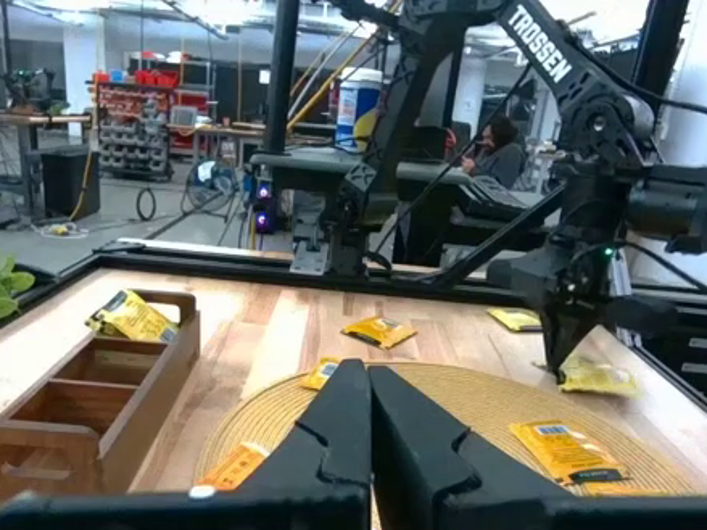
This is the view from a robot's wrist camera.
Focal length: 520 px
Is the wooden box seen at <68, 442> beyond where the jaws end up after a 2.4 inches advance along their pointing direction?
yes
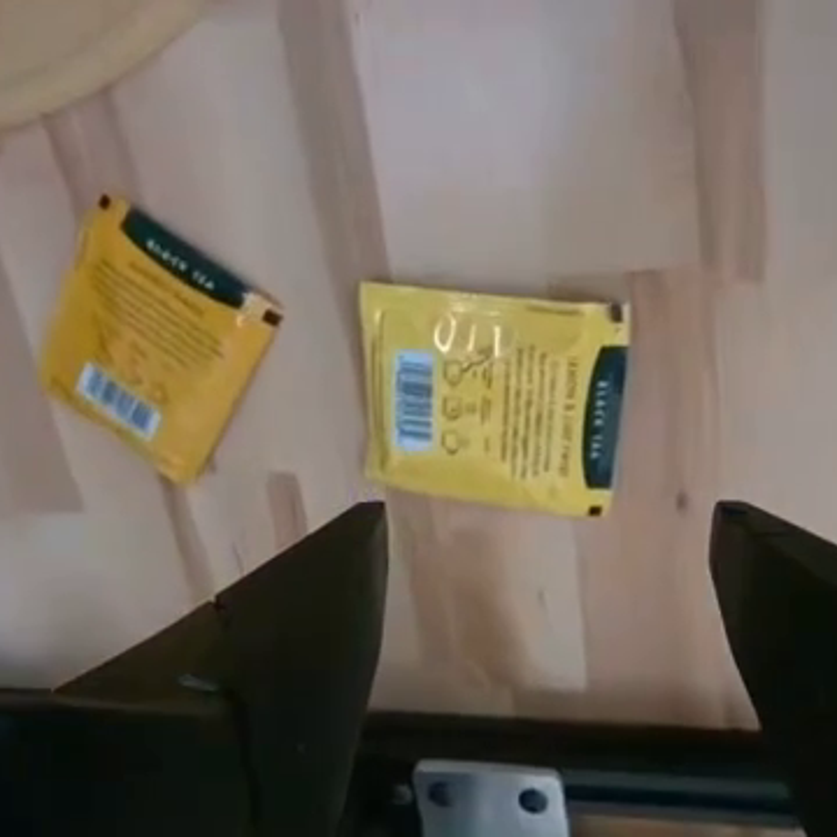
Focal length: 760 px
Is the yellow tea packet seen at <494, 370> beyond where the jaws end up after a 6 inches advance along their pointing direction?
no
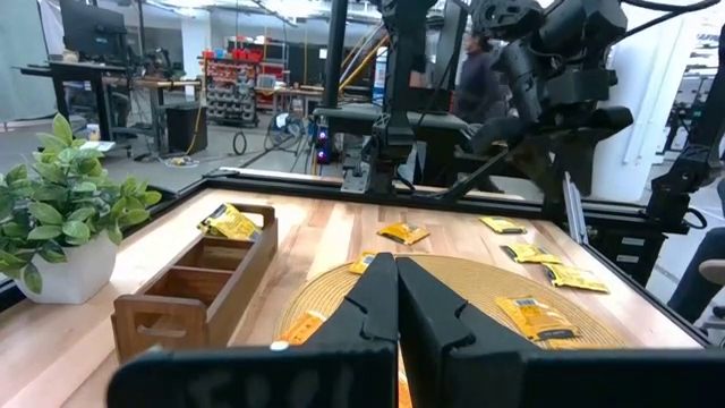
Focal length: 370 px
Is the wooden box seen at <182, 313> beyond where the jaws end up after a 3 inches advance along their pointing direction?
yes
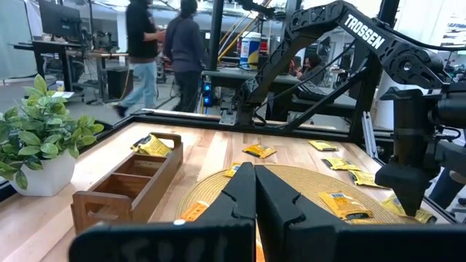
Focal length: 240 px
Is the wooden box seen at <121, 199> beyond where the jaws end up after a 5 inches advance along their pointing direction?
yes
